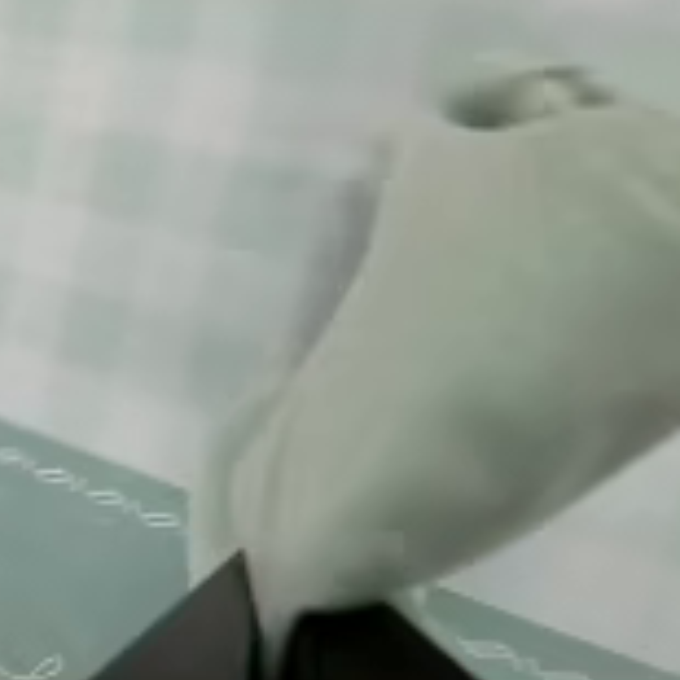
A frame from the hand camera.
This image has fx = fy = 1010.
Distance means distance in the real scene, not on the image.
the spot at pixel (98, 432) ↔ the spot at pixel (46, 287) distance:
3.2 inches.
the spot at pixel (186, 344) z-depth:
18.8 inches.
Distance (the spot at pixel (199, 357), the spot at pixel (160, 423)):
1.6 inches.
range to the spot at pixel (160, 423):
19.2 inches.
